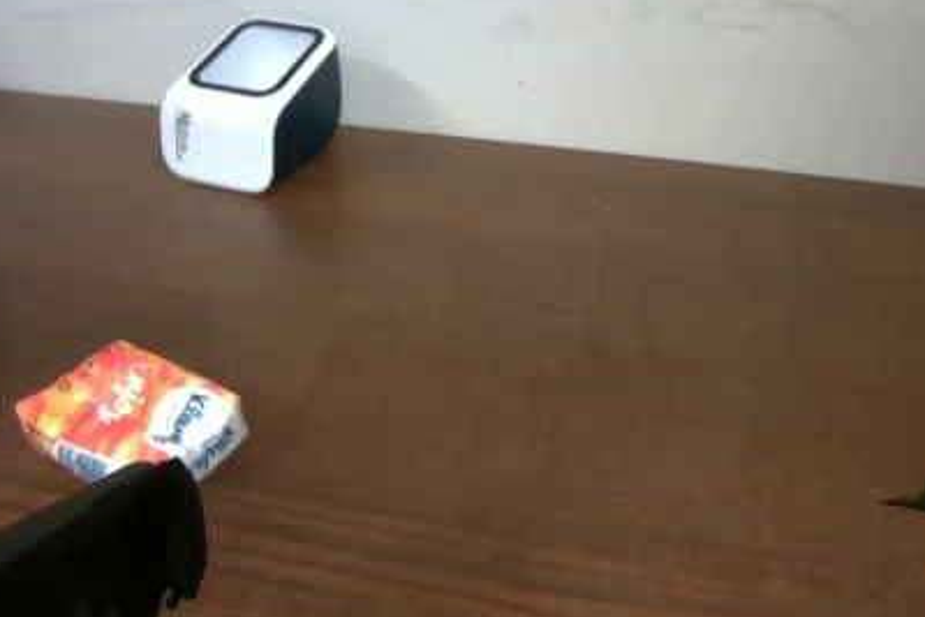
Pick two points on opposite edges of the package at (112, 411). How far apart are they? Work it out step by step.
Actual span ≈ 8.9 cm
Edges: (17, 411), (241, 411)
Span in pixels = 241 − 17 = 224 px
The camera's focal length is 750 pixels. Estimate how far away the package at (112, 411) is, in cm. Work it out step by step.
Depth = focal length × actual span / span in pixels = 750 × 8.9 / 224 = 29.8 cm
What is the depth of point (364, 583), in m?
0.269
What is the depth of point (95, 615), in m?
0.080
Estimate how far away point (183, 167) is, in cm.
52.4
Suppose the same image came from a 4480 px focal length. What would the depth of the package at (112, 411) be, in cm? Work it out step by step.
Depth = focal length × actual span / span in pixels = 4480 × 8.9 / 224 = 178.0 cm
